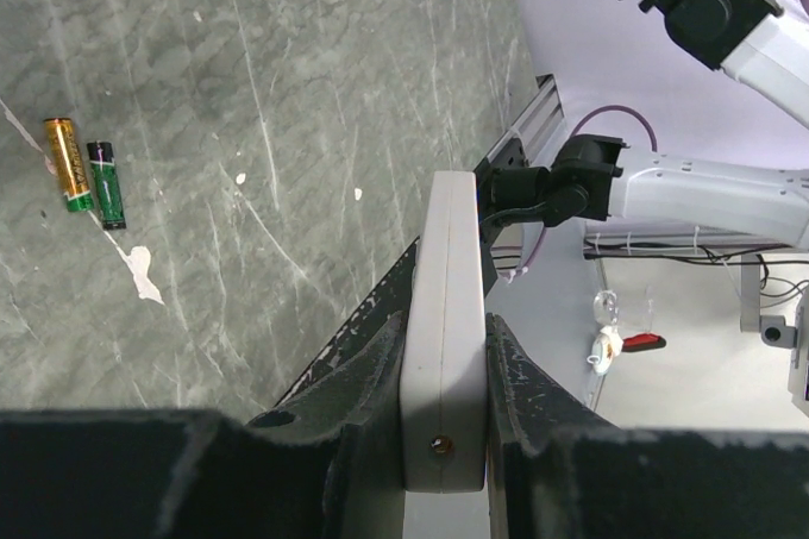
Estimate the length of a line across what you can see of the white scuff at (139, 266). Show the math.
Physical size ≈ 2.9 cm
Edge pixels: (134, 246), (149, 299)
Size in the image = √((149 − 134)² + (299 − 246)²) = 55 px
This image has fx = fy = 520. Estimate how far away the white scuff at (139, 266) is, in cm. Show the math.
Distance = focal length × physical size / size in the image = 520 × 2.9 / 55 = 27.4 cm
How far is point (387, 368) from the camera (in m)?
0.099
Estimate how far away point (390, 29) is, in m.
0.452
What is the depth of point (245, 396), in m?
0.322
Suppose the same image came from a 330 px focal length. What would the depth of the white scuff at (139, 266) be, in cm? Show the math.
Distance = focal length × physical size / size in the image = 330 × 2.9 / 55 = 17.4 cm
